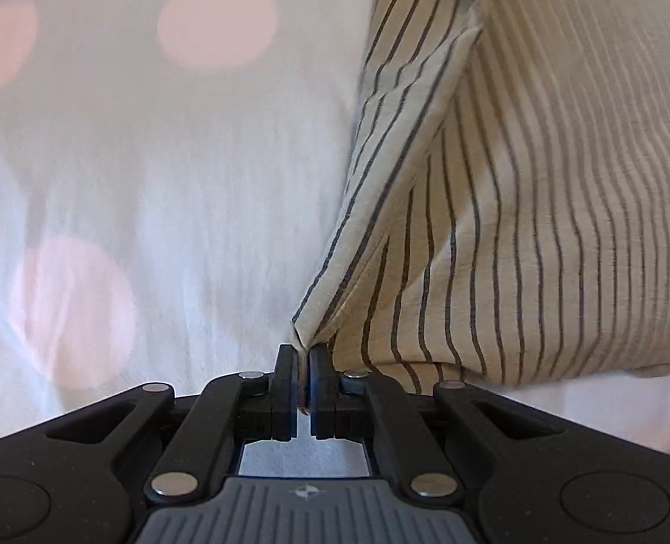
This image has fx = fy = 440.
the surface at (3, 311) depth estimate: 262 millimeters.
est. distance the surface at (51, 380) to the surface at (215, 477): 274 millimeters.
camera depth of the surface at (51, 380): 263 millimeters.
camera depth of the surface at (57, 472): 56 millimeters.
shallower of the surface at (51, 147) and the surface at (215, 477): The surface at (215, 477).
